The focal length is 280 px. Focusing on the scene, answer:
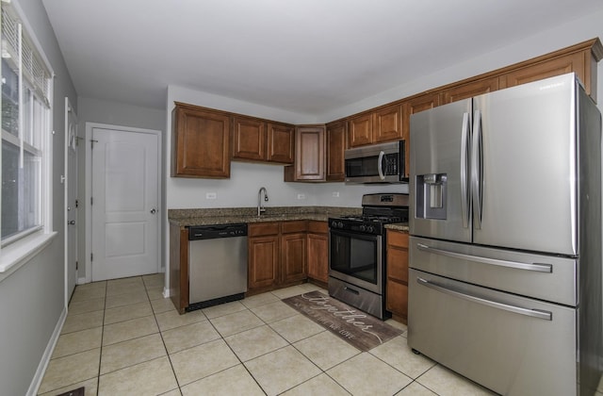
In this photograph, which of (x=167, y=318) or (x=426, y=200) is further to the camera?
(x=167, y=318)

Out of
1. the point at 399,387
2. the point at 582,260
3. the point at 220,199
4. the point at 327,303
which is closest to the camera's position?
the point at 582,260

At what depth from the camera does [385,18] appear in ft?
6.83

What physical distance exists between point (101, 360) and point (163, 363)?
466 mm

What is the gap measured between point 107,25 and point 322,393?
10.0 feet

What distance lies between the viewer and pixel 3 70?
141 cm

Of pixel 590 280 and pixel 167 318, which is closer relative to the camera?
pixel 590 280

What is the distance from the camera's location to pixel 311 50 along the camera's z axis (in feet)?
8.37

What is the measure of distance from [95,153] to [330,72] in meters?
3.31

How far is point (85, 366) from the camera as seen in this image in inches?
78.3

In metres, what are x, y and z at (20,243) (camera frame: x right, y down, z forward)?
(-1.60, 0.26, 1.62)

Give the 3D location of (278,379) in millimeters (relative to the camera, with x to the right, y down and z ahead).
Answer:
(-152, 1191, 1870)

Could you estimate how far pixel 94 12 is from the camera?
206 cm

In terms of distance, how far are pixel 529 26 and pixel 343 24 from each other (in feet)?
4.68

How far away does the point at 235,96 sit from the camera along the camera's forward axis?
375 cm

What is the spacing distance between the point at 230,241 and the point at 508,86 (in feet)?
9.50

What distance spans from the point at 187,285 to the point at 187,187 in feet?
4.05

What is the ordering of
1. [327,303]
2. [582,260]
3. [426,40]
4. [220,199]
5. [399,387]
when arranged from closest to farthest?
1. [582,260]
2. [399,387]
3. [426,40]
4. [327,303]
5. [220,199]

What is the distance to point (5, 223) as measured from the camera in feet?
4.86

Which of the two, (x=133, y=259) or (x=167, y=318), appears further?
(x=133, y=259)

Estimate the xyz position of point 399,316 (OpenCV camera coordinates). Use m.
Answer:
(0.92, 1.12, 2.69)

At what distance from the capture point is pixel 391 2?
6.28 ft

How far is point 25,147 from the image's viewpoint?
69.3 inches
